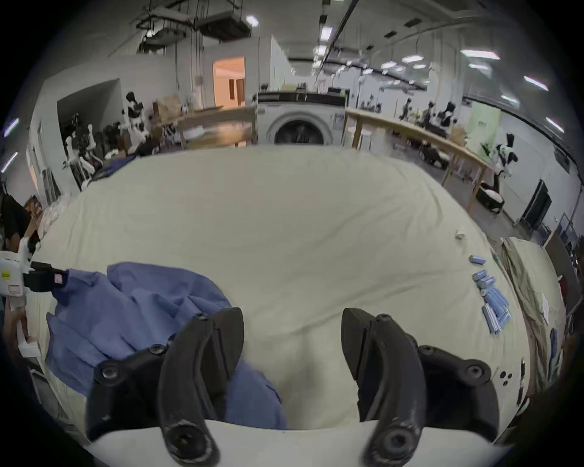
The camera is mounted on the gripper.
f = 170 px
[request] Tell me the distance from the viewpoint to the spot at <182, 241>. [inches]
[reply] About 11.0 inches from the camera.
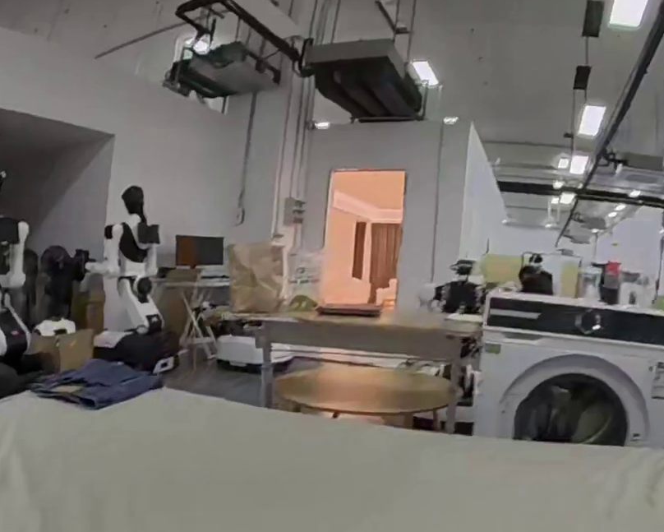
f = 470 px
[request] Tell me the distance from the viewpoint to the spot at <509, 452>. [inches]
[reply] About 29.7 inches from the camera.
